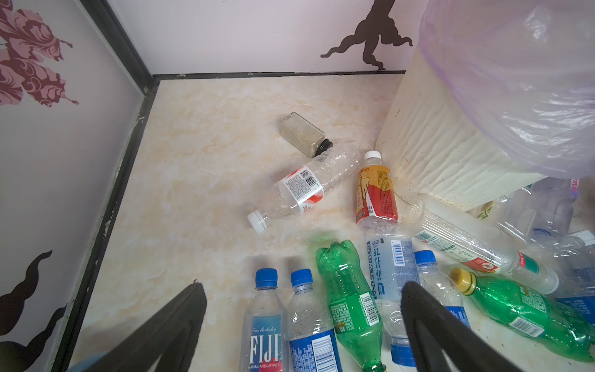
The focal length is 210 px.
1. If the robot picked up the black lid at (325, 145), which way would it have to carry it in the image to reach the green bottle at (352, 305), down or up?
down
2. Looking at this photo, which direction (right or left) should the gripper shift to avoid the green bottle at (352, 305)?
left
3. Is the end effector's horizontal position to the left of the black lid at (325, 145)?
Yes
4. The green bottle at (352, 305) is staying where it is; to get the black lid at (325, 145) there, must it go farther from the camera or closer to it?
closer
